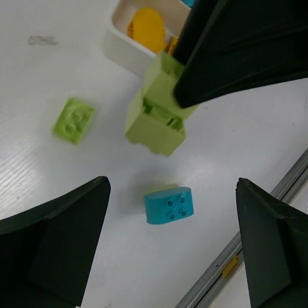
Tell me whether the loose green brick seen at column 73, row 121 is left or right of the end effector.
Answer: left
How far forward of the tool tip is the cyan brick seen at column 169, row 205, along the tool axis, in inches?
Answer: 2.4
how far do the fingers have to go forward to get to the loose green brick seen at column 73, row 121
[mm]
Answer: 130
